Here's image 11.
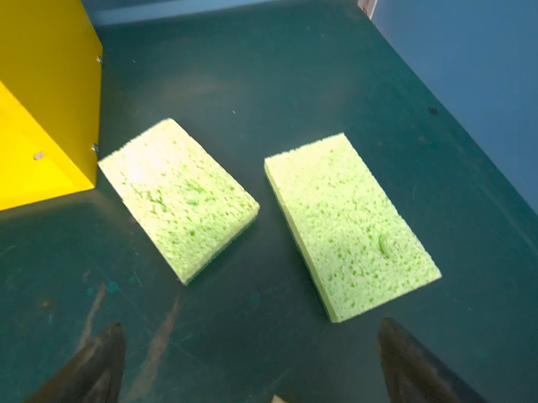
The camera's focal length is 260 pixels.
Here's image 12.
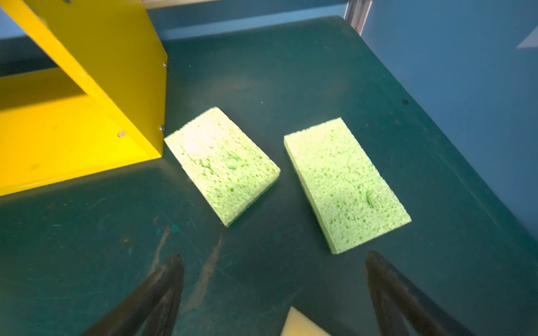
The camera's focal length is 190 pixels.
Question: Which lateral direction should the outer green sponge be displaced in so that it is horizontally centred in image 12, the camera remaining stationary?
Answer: Left

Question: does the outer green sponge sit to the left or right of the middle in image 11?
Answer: Right

